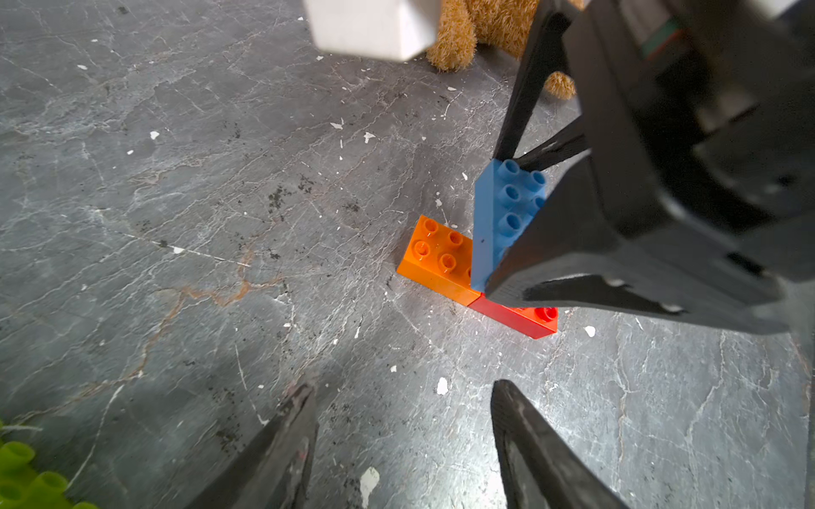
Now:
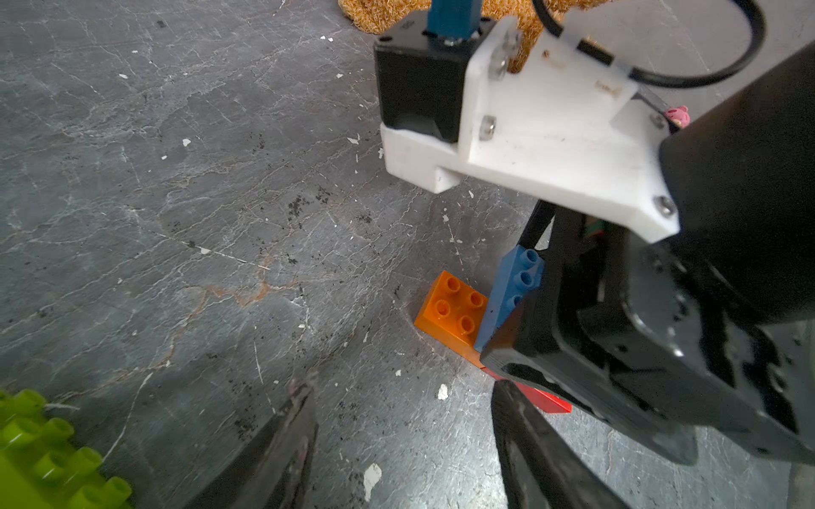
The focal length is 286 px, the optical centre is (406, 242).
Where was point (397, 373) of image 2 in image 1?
[393, 369]
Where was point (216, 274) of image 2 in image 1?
[191, 274]
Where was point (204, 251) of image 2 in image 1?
[177, 250]
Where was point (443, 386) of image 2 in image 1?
[443, 379]
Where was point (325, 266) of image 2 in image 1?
[310, 260]
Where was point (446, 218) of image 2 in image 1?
[439, 202]
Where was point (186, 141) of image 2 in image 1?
[154, 134]
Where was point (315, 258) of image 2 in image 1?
[299, 251]
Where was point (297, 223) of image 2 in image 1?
[278, 215]
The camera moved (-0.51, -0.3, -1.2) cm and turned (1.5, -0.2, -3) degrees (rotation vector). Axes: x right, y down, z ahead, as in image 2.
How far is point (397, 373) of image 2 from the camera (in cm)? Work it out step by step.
Match in image 1: (393, 369)
Lens distortion: small, but non-square pixels can throw off triangulation
Depth by eye ≈ 16.0 cm
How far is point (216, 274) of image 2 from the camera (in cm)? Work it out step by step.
Match in image 1: (191, 274)
Lens distortion: small
Without the rotation = (191, 274) rotated by (-1.5, 0.2, 3) degrees = (190, 270)
Disparity in x = 190 - 216 = -26 px
Pixels from centre = 190 - 406 = -216 px
Depth = (focal length · move right - pixels from centre · move ahead) / disparity = (286 · (-0.51) - (-216) · (-1.2)) / (-26) = (-145.86 - 259.2) / (-26) = -405.06 / (-26) = 15.6 cm
